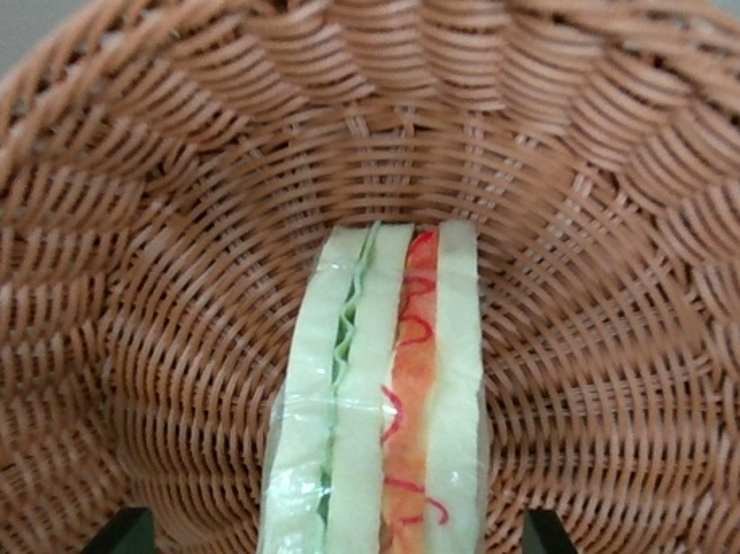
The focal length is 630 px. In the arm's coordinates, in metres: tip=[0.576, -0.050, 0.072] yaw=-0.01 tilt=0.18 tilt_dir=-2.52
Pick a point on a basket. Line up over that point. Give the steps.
Basket: pixel (684, 221)
Where the gripper would land: (343, 519)
Error right in the picture ≈ 0.093 m
Error up in the picture ≈ 0.072 m
Picture right, in the arm's axes = (cos(yaw), sin(yaw)) = (cos(-0.01), sin(-0.01)) = (1.000, -0.010)
Picture up, in the arm's axes = (-sin(yaw), cos(yaw)) = (0.010, 1.000)
Move = error right × picture right + error up × picture up = 0.093 × (1.000, -0.010) + 0.072 × (0.010, 1.000) = (0.094, 0.071) m
New position = tip + move = (0.576, -0.050) + (0.094, 0.071) = (0.670, 0.021) m
Distance to move = √(0.094² + 0.071²) = 0.118 m
Lined up already (within 0.02 m)? 0.118 ≥ 0.02, so no
